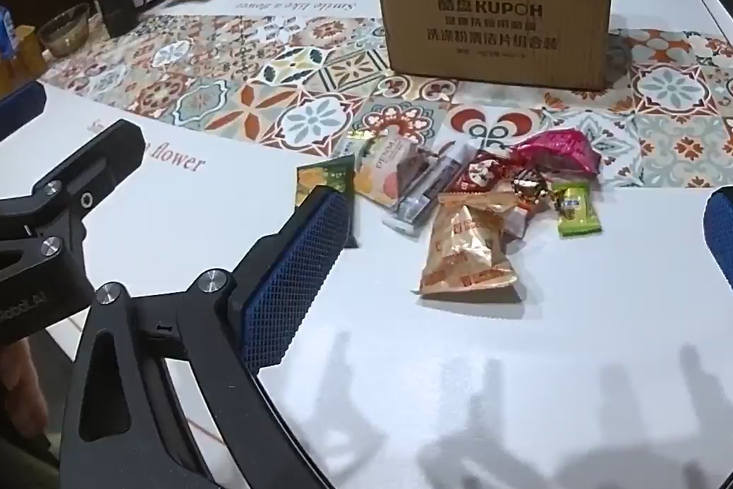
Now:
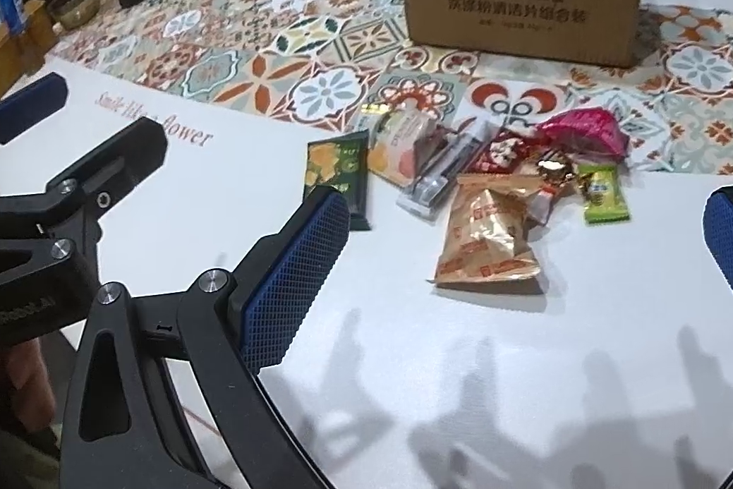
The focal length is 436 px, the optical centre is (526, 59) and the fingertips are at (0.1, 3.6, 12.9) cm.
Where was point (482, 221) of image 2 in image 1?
[461, 235]
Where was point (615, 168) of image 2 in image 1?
[587, 185]
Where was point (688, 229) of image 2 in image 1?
[662, 239]
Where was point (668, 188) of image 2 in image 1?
[638, 202]
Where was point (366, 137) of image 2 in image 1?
[352, 161]
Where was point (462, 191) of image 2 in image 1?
[443, 209]
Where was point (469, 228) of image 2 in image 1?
[450, 242]
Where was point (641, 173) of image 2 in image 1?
[612, 188]
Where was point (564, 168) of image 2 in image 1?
[538, 185]
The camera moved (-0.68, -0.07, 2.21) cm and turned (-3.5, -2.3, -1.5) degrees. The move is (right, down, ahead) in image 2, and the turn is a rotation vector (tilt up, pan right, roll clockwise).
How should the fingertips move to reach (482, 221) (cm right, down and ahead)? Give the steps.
Match in image 1: (461, 235)
Lens distortion: too large to triangulate
Depth by eye ≈ 23.9 cm
Right of the camera ≈ -2.6 cm
Down from the camera ≈ 9.4 cm
From the fingertips = (right, down, depth) - fingertips = (-2.6, 9.4, 23.9) - (0.1, 3.6, 12.9) = (-2.7, 5.8, 11.0) cm
Between the fingers? no
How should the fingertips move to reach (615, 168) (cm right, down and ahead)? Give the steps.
Match in image 1: (587, 185)
Lens distortion: too large to triangulate
Depth by eye ≈ 30.2 cm
Right of the camera ≈ 6.4 cm
Down from the camera ≈ 7.9 cm
From the fingertips = (right, down, depth) - fingertips = (6.4, 7.9, 30.2) - (0.1, 3.6, 12.9) = (6.3, 4.3, 17.3) cm
Between the fingers? no
